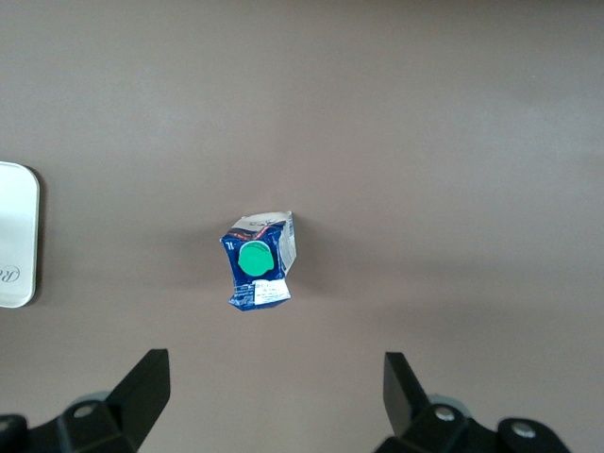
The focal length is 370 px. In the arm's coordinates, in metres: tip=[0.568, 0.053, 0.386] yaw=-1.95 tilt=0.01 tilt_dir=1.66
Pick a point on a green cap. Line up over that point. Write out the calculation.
Green cap: pixel (257, 261)
Going straight down, the gripper lands at: (297, 236)
Gap right in the image ≈ -0.035 m
Gap up in the image ≈ 0.006 m, after correcting for the viewing angle (in raw pixels, the point is below the landing spot)
Image right, in the arm's axes = (cos(yaw), sin(yaw)) = (cos(-1.95), sin(-1.95)) = (-0.370, -0.929)
Image up, in the arm's axes = (-sin(yaw), cos(yaw)) = (0.929, -0.370)
Move = gap right * image right + gap up * image up = -0.035 * (-0.370, -0.929) + 0.006 * (0.929, -0.370) = (0.019, 0.030) m
Goal = tip + move = (0.568, 0.053) + (0.019, 0.030) = (0.587, 0.083) m
Distance to move = sqrt(0.019^2 + 0.030^2) = 0.036 m
Lined up already (within 0.02 m)? 0.036 >= 0.02, so no
